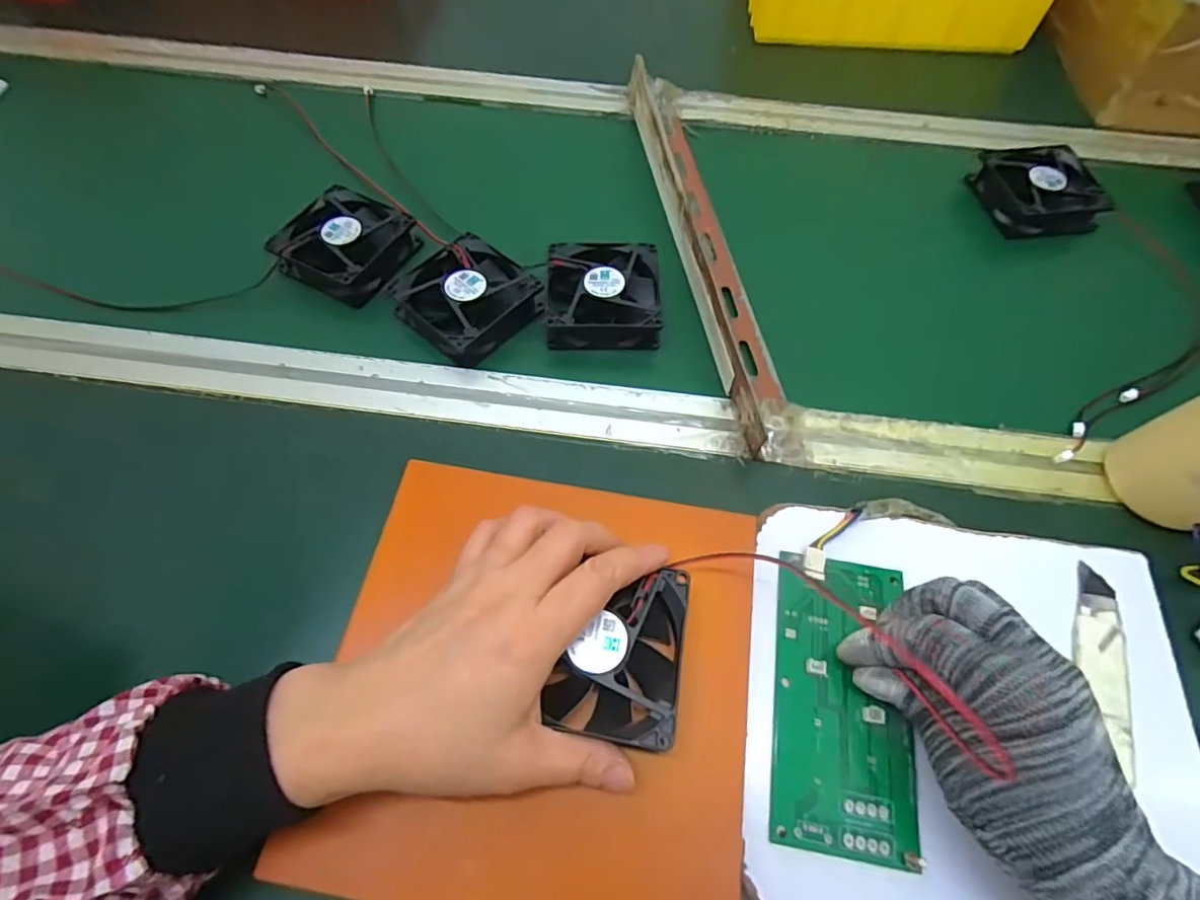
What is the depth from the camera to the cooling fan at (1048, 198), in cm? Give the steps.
Opposite edges: (975, 197), (1102, 187)
Real size across the line of sight ≈ 10.5 cm
Size in pixels = √((1102 - 975)² + (197 - 187)²) = 127 px
Focal length ≈ 590 px
Depth = focal length × real size / size in pixels = 590 × 10.5 / 127 = 48.8 cm
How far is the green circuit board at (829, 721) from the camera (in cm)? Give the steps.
Opposite edges: (845, 562), (845, 859)
Real size across the line of sight ≈ 14.4 cm
Size in pixels = 859 - 562 = 297 px
Depth = focal length × real size / size in pixels = 590 × 14.4 / 297 = 28.6 cm
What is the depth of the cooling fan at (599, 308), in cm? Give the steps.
Opposite edges: (546, 296), (661, 296)
Real size across the line of sight ≈ 8.2 cm
Size in pixels = 661 - 546 = 115 px
Depth = focal length × real size / size in pixels = 590 × 8.2 / 115 = 42.1 cm
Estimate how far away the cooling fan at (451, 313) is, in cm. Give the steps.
Opposite edges: (419, 335), (513, 260)
Real size across the line of sight ≈ 8.5 cm
Size in pixels = √((513 - 419)² + (335 - 260)²) = 120 px
Depth = focal length × real size / size in pixels = 590 × 8.5 / 120 = 41.8 cm
